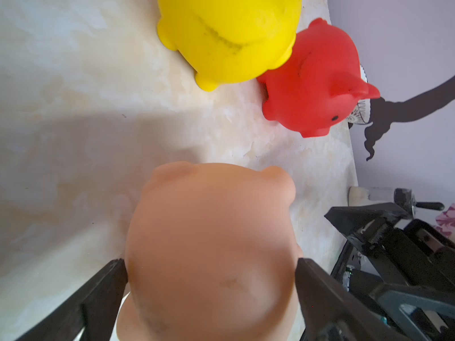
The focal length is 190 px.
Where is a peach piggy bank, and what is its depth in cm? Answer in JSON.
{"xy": [217, 270], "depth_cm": 7.9}
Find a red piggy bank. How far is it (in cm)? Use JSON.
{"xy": [317, 88], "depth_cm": 20.0}
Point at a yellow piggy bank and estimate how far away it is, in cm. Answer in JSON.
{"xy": [234, 38], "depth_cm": 12.9}
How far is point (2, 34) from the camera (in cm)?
10.8
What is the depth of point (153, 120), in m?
0.162
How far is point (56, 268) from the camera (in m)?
0.117
